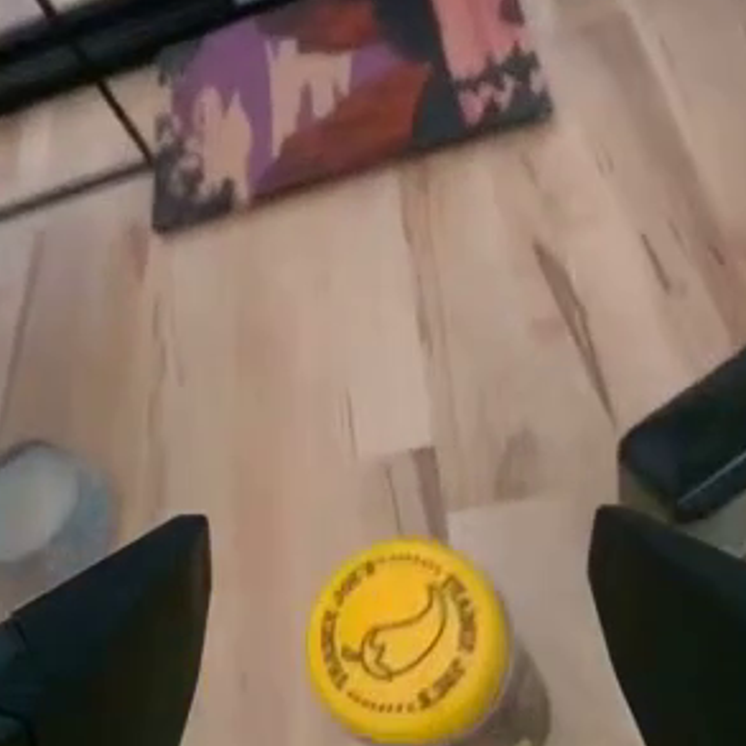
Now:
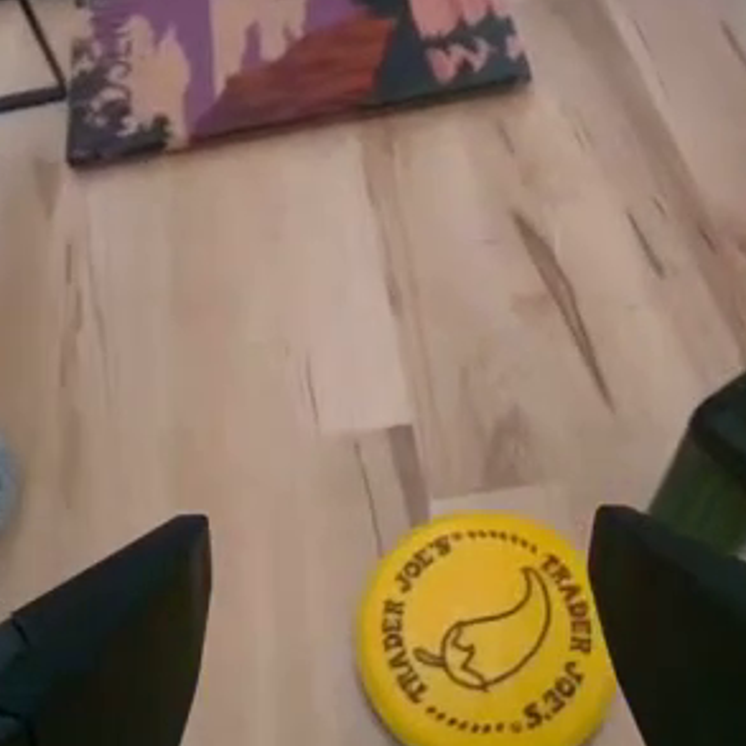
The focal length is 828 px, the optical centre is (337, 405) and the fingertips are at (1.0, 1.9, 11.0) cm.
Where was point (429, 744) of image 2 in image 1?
[350, 721]
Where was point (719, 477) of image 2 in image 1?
[645, 495]
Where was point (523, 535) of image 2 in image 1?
[432, 558]
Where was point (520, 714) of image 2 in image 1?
[414, 698]
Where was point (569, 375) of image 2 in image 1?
[576, 392]
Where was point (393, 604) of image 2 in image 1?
[331, 614]
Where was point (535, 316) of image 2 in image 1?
[549, 339]
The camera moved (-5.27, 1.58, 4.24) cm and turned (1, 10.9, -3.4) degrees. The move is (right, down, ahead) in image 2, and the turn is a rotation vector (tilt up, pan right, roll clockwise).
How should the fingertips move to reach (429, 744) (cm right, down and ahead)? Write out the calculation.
Match in image 1: (350, 721)
Lens distortion: small
Corrected for the turn = (350, 721) rotated by (-1, -10.9, 3.4) degrees = (171, 739)
Disparity in x = 171 - 429 = -258 px
Pixels from centre = 171 - 337 = -166 px
Depth = (focal length * move right - pixels from centre * move ahead) / disparity = (828 * (-5.27) - (-166) * 4.24) / (-258) = (-4363.56 - (-703.84)) / (-258) = -3659.72 / (-258) = 14.2 cm
Right of the camera = (x - centre x) * depth / focal length = (429 - 337) * 14.2 / 828 = 1.6 cm
Down from the camera = (y - centre y) * depth / focal length = (744 - 405) * 14.2 / 828 = 5.8 cm
From the fingertips = (right, down, depth) - fingertips = (1.6, 5.8, 14.2) - (1.0, 1.9, 11.0) = (0.6, 3.9, 3.2) cm
Would closing now pinch that exact spot? no
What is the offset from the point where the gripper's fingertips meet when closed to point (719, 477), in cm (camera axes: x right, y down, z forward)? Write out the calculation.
Match in image 1: (645, 495)
Lens distortion: small
Corrected for the turn = (645, 495) rotated by (-1, -10.9, 3.4) degrees = (470, 518)
Disparity in x = 470 - 719 = -249 px
Pixels from centre = 470 - 337 = 133 px
Depth = (focal length * move right - pixels from centre * move ahead) / disparity = (828 * (-5.27) - 133 * 4.24) / (-249) = (-4363.56 - 563.92) / (-249) = -4927.48 / (-249) = 19.8 cm
Right of the camera = (x - centre x) * depth / focal length = (719 - 337) * 19.8 / 828 = 9.1 cm
Down from the camera = (y - centre y) * depth / focal length = (477 - 405) * 19.8 / 828 = 1.7 cm
From the fingertips = (right, down, depth) - fingertips = (9.1, 1.7, 19.8) - (1.0, 1.9, 11.0) = (8.1, -0.2, 8.8) cm
Would closing now pinch that exact spot? no
